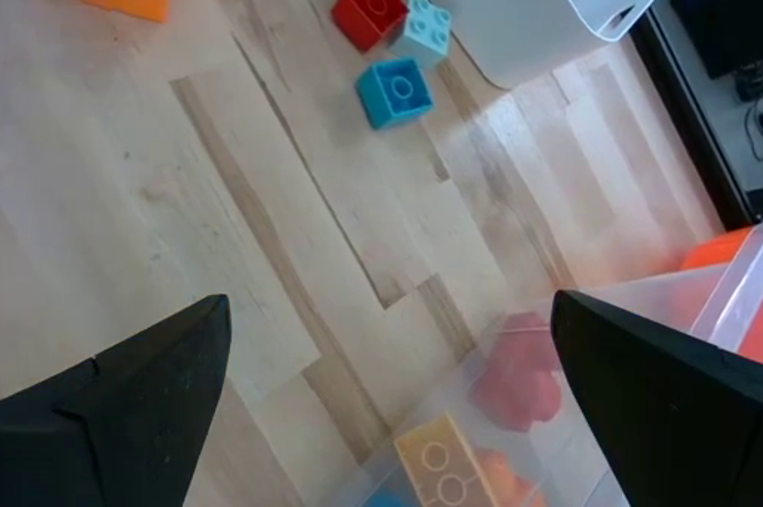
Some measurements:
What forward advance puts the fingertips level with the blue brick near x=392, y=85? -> 187 millimetres
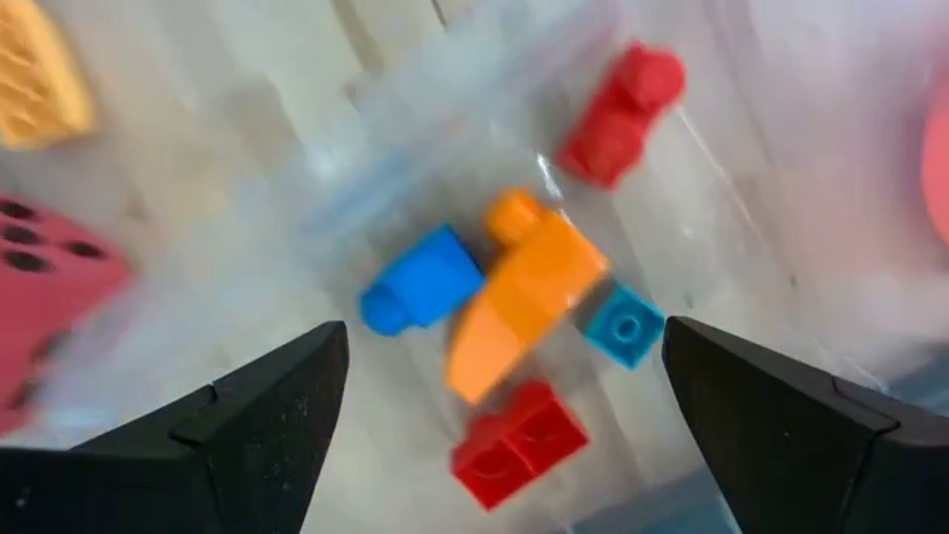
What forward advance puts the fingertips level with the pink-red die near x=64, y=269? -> 102 millimetres
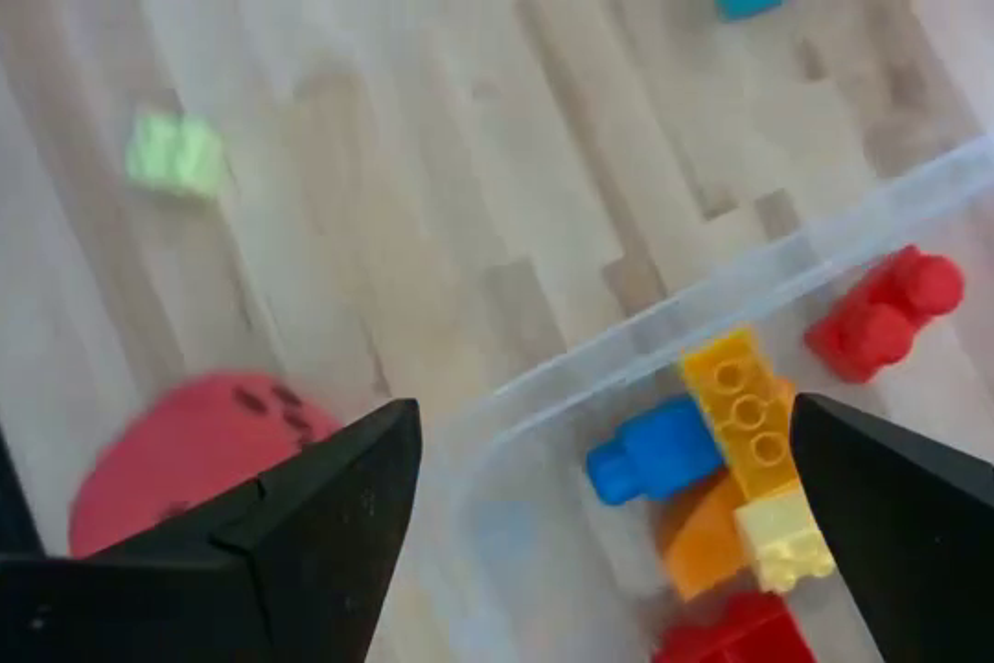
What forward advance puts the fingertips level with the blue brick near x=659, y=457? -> 124 millimetres
